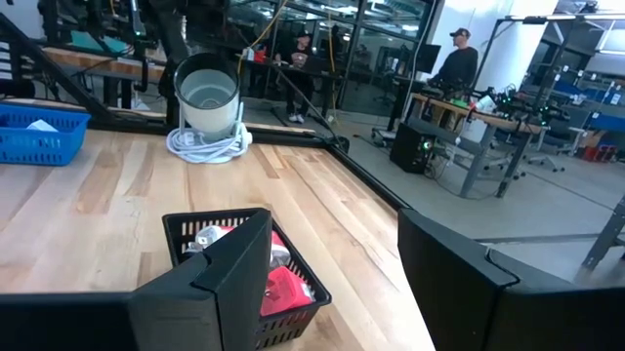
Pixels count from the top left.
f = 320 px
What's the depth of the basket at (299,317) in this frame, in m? 0.26
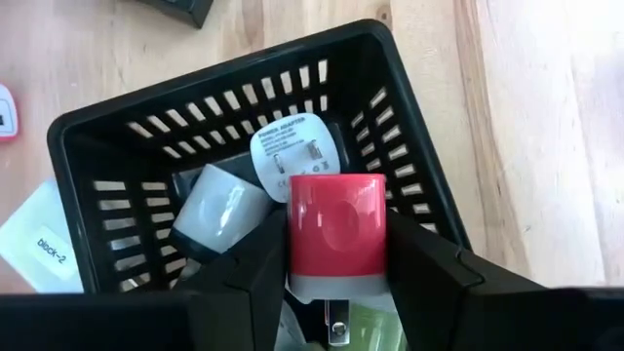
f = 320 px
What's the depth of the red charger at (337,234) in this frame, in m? 0.09
